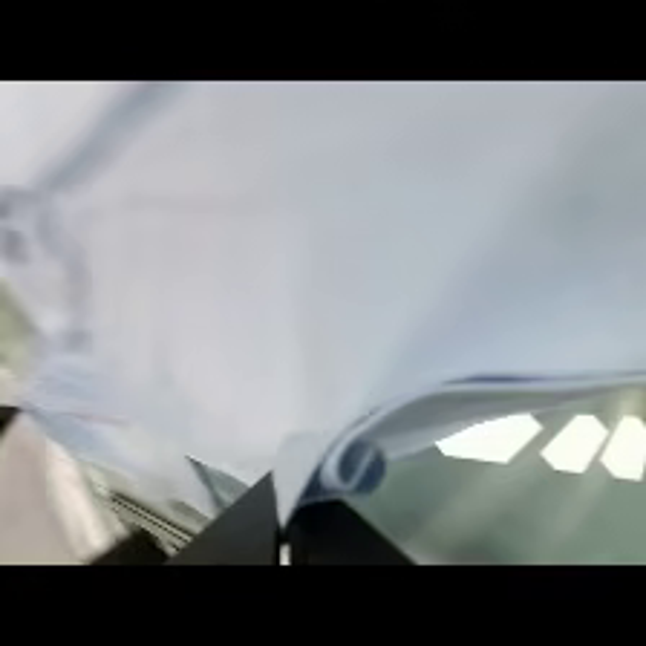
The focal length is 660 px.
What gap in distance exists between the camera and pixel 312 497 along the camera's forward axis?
0.17 metres
